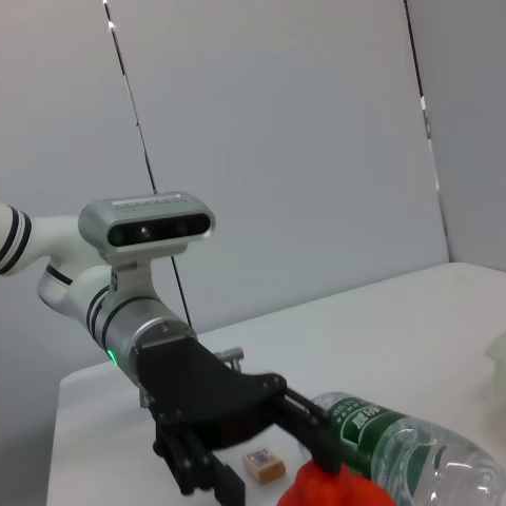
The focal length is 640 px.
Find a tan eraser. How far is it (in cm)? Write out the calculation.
Location: (264, 464)
Edge pixels: (246, 472), (281, 459)
Size in pixels = √((281 − 246)² + (472 − 459)²) = 37 px
Real size ≈ 2.9 cm
Depth = focal length × real size / size in pixels = 640 × 2.9 / 37 = 50.2 cm
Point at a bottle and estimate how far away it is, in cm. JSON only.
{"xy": [423, 463], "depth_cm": 37.1}
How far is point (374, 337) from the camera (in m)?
0.724
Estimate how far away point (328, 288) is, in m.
0.927
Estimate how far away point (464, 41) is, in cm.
79.6
